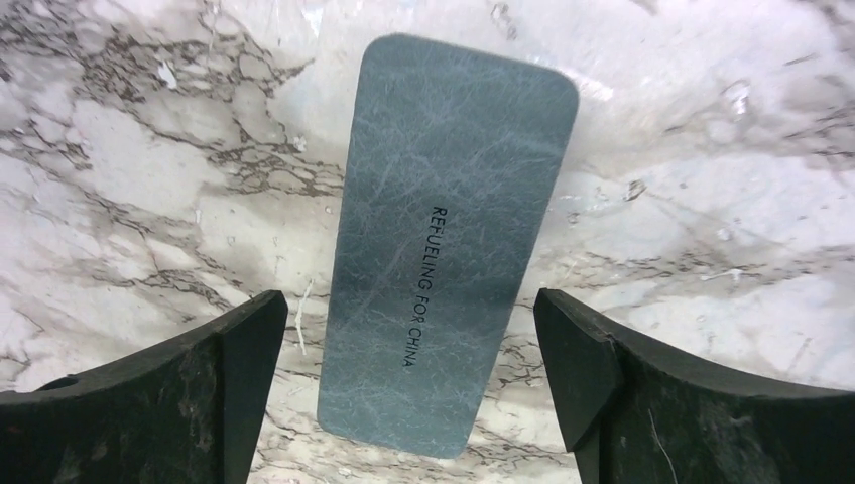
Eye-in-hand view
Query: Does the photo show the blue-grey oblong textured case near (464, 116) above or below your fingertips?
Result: Above
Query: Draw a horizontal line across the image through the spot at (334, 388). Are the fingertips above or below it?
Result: Above
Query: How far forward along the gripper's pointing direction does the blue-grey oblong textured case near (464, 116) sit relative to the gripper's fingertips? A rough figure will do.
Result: ~3 cm
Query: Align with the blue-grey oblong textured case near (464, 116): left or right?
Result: Right
